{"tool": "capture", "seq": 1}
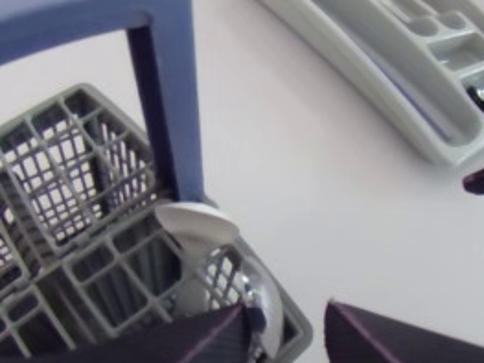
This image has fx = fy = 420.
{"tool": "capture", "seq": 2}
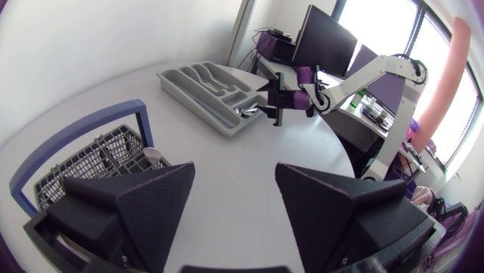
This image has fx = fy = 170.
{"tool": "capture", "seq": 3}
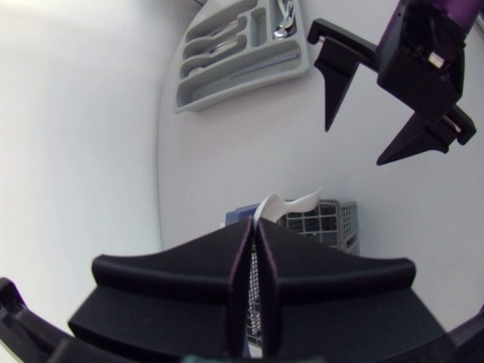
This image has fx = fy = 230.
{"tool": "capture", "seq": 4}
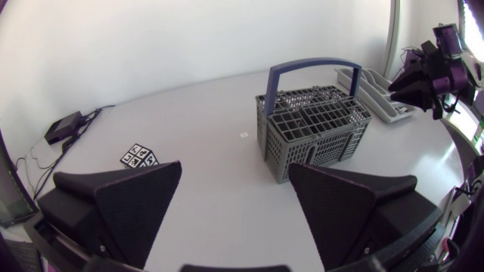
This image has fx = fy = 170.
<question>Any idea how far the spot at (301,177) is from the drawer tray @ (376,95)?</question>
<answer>26.7 inches</answer>
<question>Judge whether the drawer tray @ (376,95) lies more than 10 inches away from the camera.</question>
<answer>yes</answer>
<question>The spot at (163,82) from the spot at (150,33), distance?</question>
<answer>9.0 inches</answer>
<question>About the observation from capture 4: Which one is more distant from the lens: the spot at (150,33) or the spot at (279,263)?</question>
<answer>the spot at (150,33)</answer>
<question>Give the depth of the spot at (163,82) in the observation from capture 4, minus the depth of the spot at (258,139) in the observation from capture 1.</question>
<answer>13.8 inches</answer>
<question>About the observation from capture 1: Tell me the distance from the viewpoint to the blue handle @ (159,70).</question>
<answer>3.7 inches</answer>
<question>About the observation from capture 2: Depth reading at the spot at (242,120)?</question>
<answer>20.3 inches</answer>
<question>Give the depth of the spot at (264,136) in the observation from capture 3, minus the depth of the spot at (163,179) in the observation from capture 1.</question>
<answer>11.9 inches</answer>
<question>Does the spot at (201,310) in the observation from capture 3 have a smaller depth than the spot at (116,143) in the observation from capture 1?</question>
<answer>yes</answer>
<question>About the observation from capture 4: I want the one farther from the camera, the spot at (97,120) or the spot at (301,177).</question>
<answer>the spot at (97,120)</answer>
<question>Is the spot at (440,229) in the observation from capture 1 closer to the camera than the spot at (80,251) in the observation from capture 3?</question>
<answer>yes</answer>
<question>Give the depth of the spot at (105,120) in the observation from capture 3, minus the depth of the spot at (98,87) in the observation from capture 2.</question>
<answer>3.8 inches</answer>
